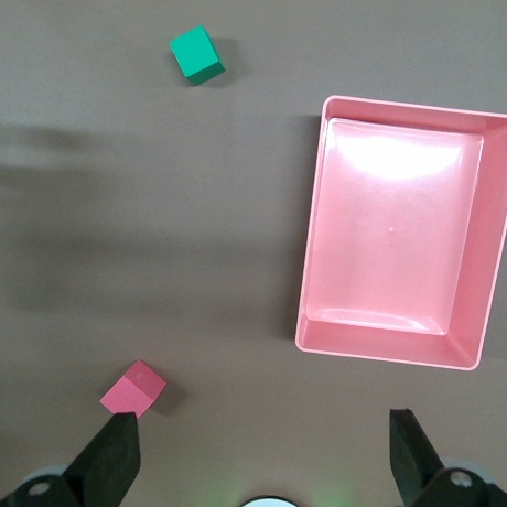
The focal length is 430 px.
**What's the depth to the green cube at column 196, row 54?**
That's 54.1 cm.

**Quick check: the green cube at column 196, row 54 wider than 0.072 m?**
no

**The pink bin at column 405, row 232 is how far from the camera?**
Depth: 62.0 cm.

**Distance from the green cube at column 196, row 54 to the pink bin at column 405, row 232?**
They're about 37.0 cm apart.

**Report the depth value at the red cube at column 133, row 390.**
That's 62.9 cm.

